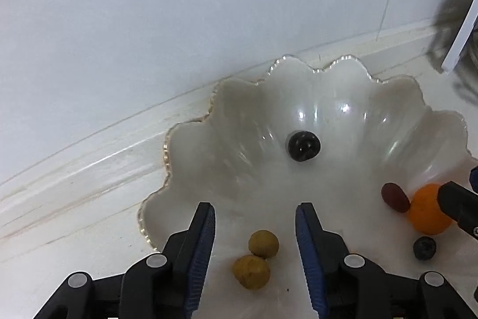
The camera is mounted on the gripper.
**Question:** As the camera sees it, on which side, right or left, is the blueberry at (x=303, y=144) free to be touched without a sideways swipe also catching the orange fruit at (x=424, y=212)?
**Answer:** left

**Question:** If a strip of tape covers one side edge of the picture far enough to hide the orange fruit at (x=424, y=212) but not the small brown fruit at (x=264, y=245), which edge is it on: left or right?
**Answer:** right

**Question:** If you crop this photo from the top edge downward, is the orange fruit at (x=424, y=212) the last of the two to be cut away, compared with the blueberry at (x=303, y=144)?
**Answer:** yes

